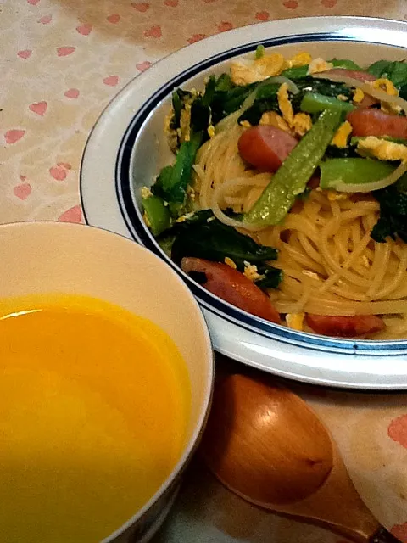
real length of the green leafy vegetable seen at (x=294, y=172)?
~0.065 meters
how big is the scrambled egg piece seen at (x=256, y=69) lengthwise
~0.030 meters
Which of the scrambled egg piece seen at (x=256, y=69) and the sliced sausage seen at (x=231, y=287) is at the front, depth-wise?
the sliced sausage
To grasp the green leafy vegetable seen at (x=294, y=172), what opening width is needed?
~0.014 meters
